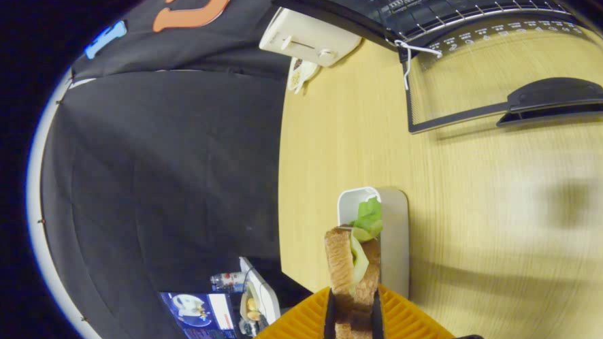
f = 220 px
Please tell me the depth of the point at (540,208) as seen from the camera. roughly 8.5 centimeters
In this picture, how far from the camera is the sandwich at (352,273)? roughly 11.1 centimeters
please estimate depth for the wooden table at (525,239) roughly 9.0 centimeters
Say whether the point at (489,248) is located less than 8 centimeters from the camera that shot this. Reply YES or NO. NO
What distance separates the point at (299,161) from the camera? roughly 45.6 centimeters
